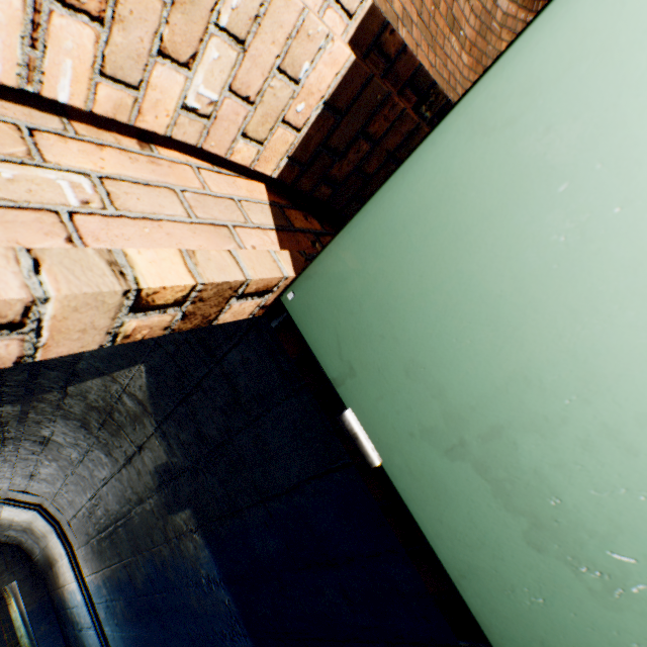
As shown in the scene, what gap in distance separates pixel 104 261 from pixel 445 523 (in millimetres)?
781

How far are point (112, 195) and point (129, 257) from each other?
179 millimetres

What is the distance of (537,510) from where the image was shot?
21.7 inches

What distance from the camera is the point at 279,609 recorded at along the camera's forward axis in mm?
1661

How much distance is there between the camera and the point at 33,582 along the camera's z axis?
240 inches

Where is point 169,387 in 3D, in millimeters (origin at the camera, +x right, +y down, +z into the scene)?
(-890, 371, 1867)

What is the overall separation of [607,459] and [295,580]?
1573mm

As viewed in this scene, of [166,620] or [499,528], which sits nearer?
[499,528]

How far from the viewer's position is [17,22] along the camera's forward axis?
47 cm

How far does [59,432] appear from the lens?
107 inches

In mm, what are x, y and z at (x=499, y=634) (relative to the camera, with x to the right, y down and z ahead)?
(344, 606, 630)

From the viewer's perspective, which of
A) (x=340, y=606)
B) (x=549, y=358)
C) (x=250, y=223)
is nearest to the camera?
(x=549, y=358)

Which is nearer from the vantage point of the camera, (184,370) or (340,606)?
(340,606)

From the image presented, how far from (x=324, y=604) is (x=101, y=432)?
208 cm

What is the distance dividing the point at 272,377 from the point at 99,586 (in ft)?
14.3

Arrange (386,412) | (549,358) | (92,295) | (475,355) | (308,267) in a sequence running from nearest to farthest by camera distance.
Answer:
(92,295), (549,358), (475,355), (386,412), (308,267)

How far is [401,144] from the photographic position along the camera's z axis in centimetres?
100

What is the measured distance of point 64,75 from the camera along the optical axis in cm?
54

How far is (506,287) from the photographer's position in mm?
519

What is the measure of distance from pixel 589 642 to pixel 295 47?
4.04 feet

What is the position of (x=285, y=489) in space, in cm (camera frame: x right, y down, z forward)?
(-17, 76, 147)

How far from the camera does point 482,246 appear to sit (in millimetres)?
529
